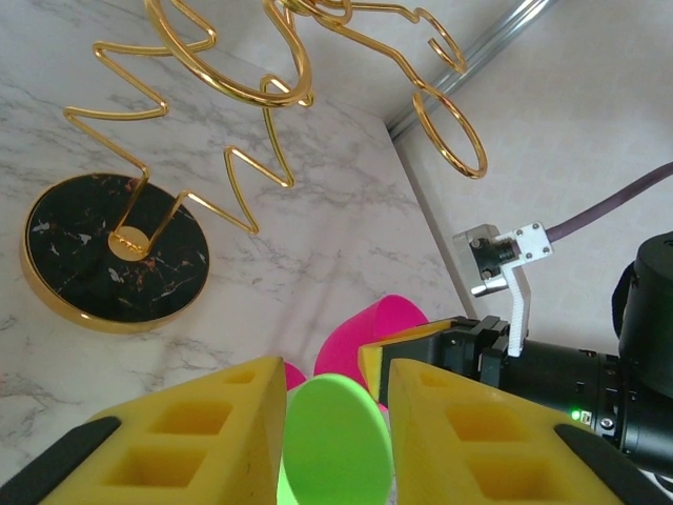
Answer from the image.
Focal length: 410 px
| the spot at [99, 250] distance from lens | 0.346 m |
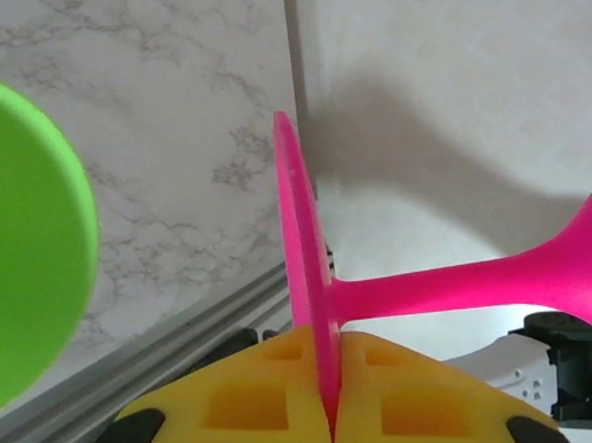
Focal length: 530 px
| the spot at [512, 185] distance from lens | 0.592 m |
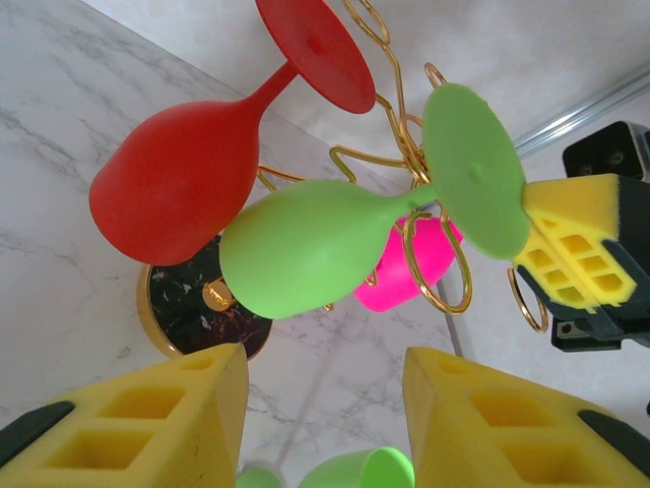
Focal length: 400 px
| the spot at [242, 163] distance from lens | 0.215 m |
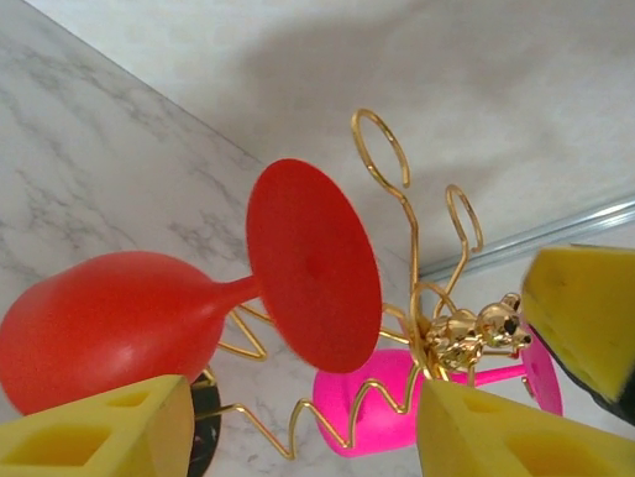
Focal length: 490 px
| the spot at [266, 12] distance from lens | 0.490 m |
